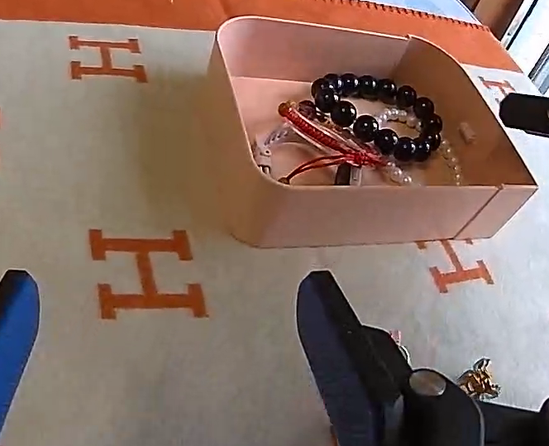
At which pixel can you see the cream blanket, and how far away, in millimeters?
(0,254), 196 millimeters

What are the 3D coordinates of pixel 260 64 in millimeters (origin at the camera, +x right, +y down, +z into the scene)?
(-7, -99, 310)

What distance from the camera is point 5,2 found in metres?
0.290

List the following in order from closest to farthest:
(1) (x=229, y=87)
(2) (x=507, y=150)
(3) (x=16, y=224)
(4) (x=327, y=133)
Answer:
1. (3) (x=16, y=224)
2. (1) (x=229, y=87)
3. (4) (x=327, y=133)
4. (2) (x=507, y=150)

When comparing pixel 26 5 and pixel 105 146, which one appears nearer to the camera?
pixel 105 146

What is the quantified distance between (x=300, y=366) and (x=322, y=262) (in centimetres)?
5.7

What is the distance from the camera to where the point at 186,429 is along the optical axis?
185mm

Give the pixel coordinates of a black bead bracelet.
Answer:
(380, 113)

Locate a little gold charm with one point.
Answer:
(481, 378)

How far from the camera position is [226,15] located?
0.356m

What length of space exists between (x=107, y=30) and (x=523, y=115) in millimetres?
261

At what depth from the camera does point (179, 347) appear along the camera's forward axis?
0.204 metres

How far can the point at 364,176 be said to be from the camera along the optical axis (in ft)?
0.954

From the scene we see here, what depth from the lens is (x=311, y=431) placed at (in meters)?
0.201

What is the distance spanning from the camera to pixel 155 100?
0.281 meters

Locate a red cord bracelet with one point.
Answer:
(325, 139)

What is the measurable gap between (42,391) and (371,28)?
14.82 inches

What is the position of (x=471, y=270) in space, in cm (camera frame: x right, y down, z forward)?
(11.8, 3.0, 28.5)

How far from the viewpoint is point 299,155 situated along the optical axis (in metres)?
0.277

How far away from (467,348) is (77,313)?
194 mm

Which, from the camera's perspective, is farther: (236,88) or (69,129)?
(236,88)

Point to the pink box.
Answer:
[364, 213]
